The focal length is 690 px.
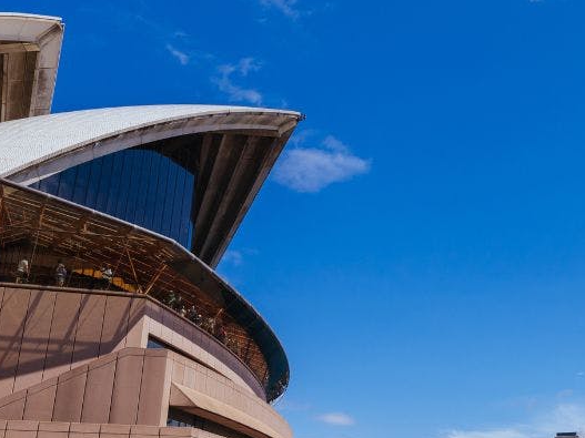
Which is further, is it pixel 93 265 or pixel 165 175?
pixel 165 175

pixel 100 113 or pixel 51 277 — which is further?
pixel 100 113

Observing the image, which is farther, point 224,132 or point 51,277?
point 224,132

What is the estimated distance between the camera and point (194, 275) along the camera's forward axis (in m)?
37.5

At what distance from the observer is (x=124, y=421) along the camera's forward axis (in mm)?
26446

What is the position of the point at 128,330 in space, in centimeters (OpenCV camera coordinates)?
(-662, 481, 2987)

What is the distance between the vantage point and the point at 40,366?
29144 millimetres

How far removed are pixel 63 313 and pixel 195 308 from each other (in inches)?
366

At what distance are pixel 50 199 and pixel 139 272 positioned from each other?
23.5ft

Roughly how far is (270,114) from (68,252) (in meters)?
21.0

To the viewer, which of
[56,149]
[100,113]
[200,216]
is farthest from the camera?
[200,216]

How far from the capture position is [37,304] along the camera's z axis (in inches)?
1172

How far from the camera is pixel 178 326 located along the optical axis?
33.0 m

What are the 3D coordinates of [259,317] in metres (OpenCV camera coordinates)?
(-1.82, 6.30, 43.44)

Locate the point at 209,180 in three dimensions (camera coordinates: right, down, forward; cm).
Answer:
(-627, -287, 5776)

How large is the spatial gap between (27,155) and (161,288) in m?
10.9

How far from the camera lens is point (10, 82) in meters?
57.6

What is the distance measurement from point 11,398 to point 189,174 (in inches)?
1105

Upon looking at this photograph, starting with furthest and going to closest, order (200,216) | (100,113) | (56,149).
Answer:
1. (200,216)
2. (100,113)
3. (56,149)

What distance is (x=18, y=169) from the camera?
3876 centimetres

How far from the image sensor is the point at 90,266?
121ft

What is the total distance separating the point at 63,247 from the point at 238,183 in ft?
80.7

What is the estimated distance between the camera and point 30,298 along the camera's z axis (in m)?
29.8
